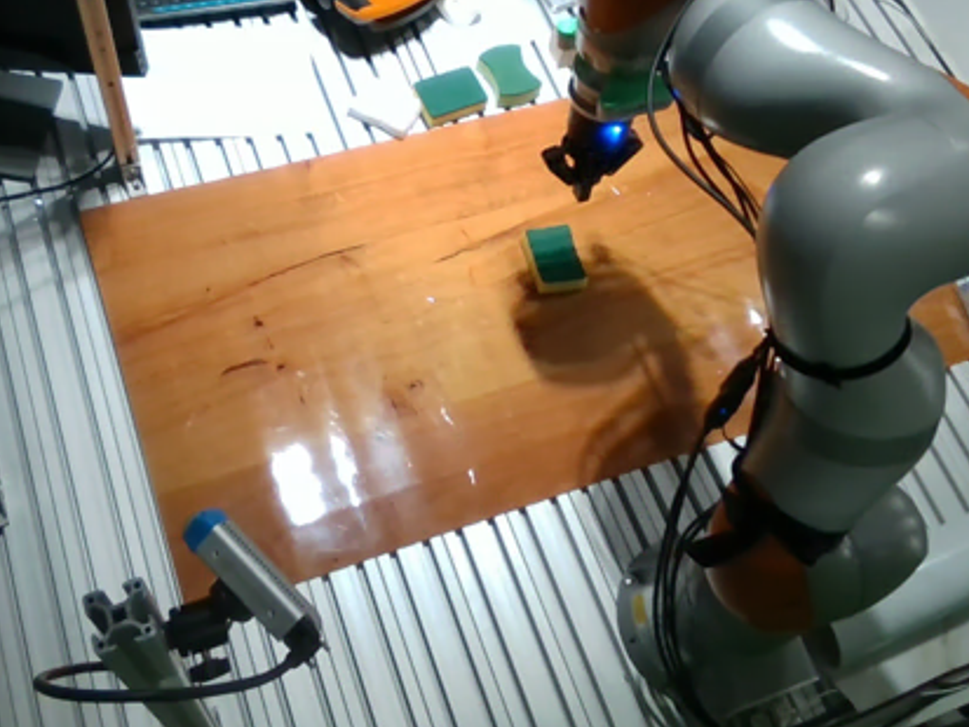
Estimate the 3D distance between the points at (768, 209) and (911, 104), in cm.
13.4
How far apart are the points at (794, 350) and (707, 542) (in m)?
0.237
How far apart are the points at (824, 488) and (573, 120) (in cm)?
52.2
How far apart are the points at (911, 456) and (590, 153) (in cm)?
52.9
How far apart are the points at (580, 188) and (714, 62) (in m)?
0.450
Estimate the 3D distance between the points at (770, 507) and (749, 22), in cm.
40.9
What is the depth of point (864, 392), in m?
0.816
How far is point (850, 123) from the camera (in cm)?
83.3
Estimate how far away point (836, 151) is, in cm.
75.3
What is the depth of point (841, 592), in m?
0.935
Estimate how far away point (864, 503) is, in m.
0.883
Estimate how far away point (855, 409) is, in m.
0.832
